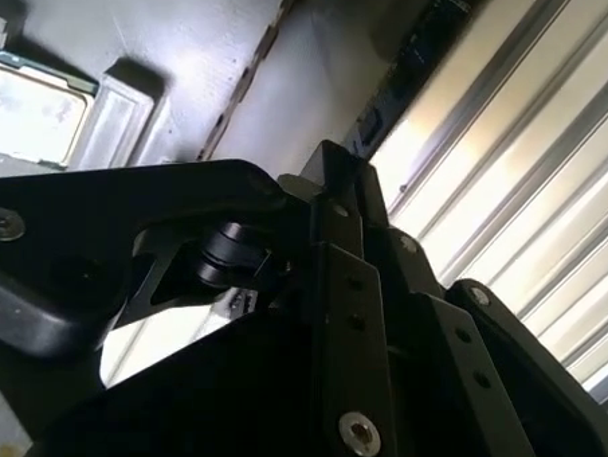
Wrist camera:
* **closer: pixel (x=136, y=344) or pixel (x=380, y=258):** pixel (x=380, y=258)
* **pixel (x=395, y=211) depth (from camera) (cm):** 20.7
* **pixel (x=600, y=282) range from camera (cm):** 22.3
* **pixel (x=512, y=305) compared to pixel (x=73, y=339), nearer:** pixel (x=73, y=339)
* **pixel (x=211, y=398) depth (from camera) (cm):** 7.1
